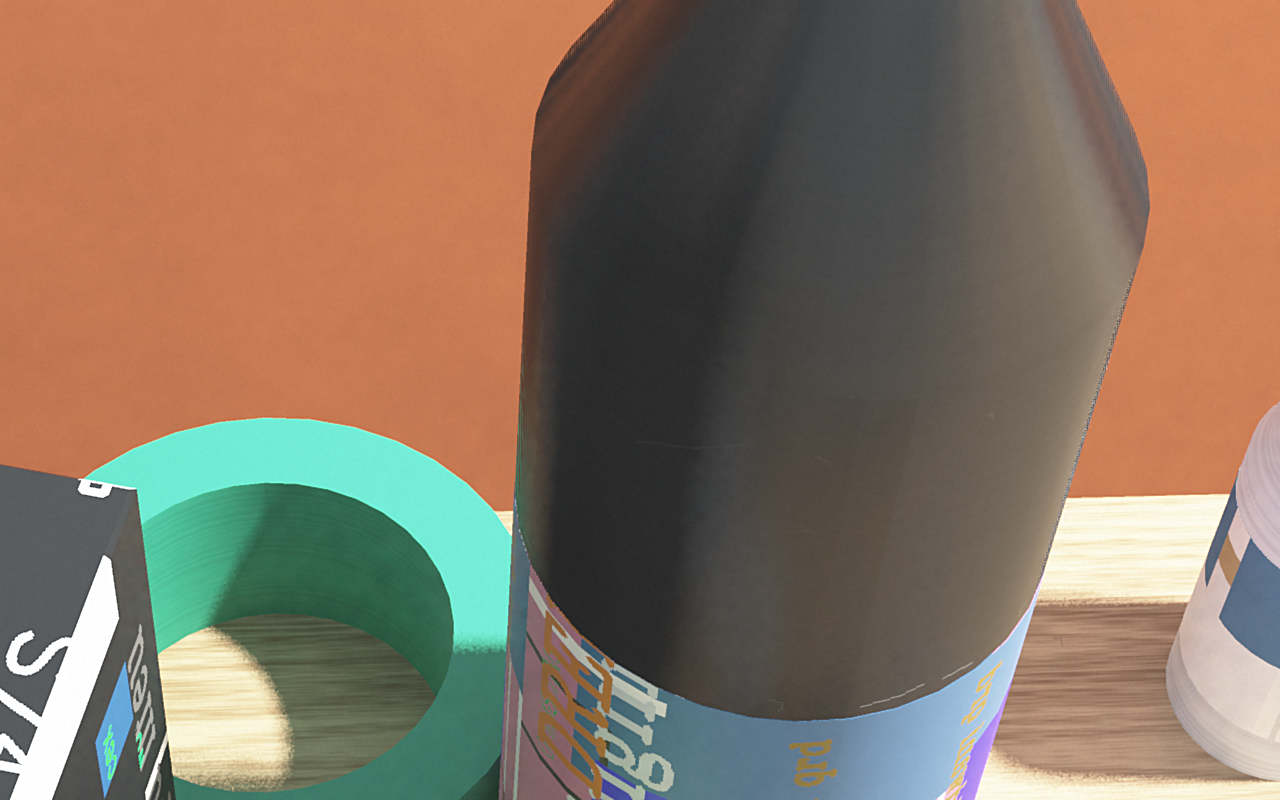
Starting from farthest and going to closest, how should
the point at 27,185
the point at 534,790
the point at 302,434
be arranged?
the point at 27,185 → the point at 302,434 → the point at 534,790

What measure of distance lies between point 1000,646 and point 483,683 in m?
0.147

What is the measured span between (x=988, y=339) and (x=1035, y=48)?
0.039 metres

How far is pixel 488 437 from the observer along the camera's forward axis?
1063mm

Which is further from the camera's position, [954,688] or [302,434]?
[302,434]

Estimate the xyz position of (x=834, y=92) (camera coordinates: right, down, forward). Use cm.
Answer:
(2.4, -3.9, 34.1)

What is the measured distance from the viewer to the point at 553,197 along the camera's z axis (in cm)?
37.3

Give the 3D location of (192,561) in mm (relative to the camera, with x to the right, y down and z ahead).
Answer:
(-97, 35, 585)

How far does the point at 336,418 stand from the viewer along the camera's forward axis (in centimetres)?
104.7

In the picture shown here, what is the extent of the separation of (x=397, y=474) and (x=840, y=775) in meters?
0.174

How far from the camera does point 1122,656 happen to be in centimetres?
61.8

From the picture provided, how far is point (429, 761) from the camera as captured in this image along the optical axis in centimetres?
53.2

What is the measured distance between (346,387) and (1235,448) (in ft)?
1.193

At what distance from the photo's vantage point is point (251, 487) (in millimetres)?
573

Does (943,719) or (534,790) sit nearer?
(943,719)

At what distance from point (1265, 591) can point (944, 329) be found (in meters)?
0.227

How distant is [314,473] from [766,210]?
0.245m

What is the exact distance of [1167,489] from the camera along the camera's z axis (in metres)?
1.125

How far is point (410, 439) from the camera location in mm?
1060

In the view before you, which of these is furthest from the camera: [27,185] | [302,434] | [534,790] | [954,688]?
[27,185]

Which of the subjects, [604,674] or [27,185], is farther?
[27,185]

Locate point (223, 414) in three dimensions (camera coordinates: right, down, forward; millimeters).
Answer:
(-160, 6, 1040)

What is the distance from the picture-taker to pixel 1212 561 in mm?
578
